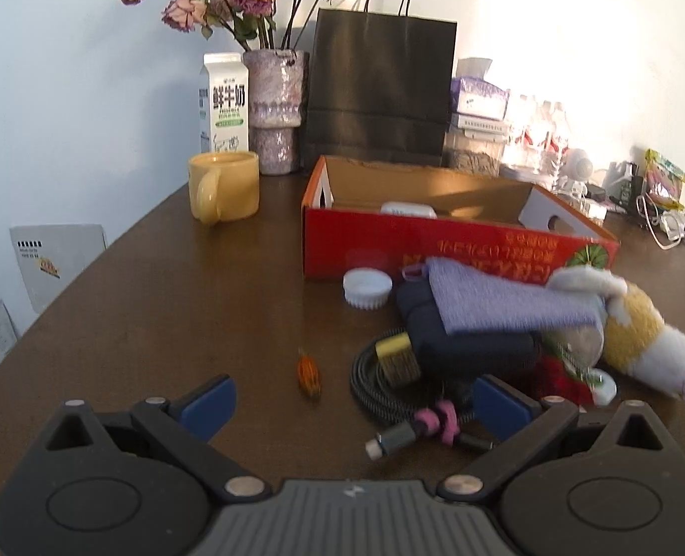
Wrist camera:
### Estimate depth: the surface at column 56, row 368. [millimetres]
212

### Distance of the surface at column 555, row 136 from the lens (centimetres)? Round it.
69

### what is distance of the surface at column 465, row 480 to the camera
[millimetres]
60

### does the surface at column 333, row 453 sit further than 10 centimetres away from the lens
Yes

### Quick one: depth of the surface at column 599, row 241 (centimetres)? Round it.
31

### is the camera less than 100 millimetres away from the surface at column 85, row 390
No

